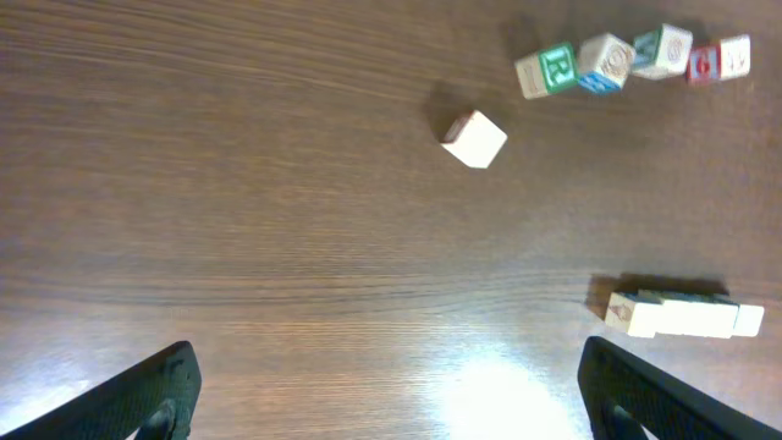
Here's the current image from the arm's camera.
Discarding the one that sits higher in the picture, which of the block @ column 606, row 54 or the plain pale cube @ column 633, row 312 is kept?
The plain pale cube

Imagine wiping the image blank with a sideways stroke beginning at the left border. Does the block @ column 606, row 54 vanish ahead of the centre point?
No

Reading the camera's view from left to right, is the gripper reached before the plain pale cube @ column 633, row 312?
Yes

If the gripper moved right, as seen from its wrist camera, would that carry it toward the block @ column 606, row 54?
Yes

